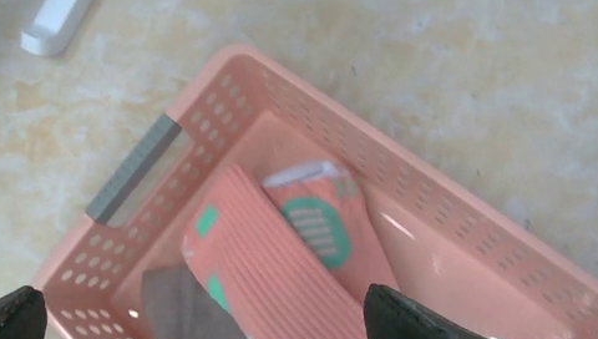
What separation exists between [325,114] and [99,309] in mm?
203

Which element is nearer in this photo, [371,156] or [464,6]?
[371,156]

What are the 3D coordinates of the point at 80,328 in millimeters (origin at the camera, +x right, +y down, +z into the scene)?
(-136, 99, 314)

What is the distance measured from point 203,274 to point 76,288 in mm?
86

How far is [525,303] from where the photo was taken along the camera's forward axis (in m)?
0.347

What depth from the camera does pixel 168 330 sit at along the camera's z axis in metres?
0.354

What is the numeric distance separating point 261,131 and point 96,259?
5.93 inches

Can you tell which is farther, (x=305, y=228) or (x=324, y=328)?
(x=305, y=228)

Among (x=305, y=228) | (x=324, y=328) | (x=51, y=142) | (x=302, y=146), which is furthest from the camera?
(x=51, y=142)

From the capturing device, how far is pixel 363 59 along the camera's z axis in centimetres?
41.4

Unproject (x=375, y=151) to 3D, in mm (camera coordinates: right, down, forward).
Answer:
(43, -10, 324)

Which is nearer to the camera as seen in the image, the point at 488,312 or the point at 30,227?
the point at 488,312

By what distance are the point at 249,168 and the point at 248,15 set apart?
0.129 meters

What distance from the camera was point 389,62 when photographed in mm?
410

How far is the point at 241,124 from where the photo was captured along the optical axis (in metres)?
0.390

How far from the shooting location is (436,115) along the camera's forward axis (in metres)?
0.393

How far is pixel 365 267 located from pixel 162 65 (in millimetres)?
234

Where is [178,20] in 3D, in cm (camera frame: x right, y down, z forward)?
(-10.0, -12.3, 44.8)

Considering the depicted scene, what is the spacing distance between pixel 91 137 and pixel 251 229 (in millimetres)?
182

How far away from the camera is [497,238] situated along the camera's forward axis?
0.301 meters

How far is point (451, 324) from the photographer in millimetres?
115

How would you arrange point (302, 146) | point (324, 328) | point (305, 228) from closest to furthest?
point (324, 328) < point (305, 228) < point (302, 146)

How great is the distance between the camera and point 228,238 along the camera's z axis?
1.123 feet
